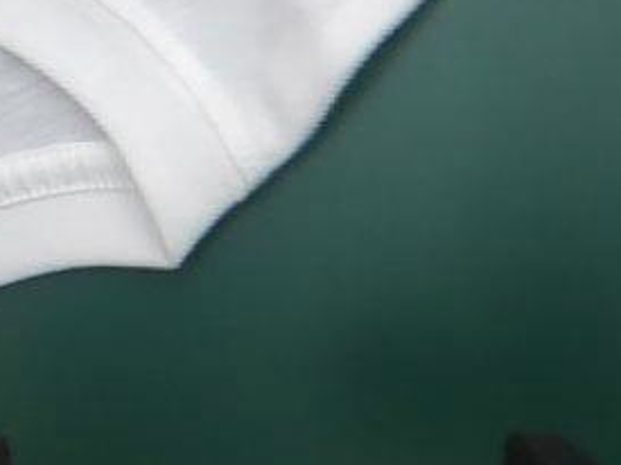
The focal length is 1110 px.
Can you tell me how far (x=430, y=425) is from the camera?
219 mm

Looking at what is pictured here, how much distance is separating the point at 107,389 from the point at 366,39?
0.297 feet

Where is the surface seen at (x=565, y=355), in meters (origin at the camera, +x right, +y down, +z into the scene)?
(0.048, 0.023, 0.214)

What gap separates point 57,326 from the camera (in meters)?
0.24

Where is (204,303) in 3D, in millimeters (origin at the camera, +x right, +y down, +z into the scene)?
(-22, 15, 230)

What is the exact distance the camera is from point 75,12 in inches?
8.96

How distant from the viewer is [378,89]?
22.3cm

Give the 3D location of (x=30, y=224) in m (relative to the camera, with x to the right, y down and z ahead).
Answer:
(-0.059, -0.002, 0.230)

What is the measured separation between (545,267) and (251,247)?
2.28 inches

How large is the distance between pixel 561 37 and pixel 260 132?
60mm

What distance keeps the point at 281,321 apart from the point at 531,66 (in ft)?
0.23

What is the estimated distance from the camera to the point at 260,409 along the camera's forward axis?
22.7 centimetres

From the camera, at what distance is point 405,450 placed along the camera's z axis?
8.66 inches

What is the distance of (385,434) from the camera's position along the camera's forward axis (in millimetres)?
221

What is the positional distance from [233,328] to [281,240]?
0.068ft

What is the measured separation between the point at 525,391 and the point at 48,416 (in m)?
0.10

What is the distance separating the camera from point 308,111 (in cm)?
21.9

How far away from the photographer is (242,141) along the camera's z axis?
220mm
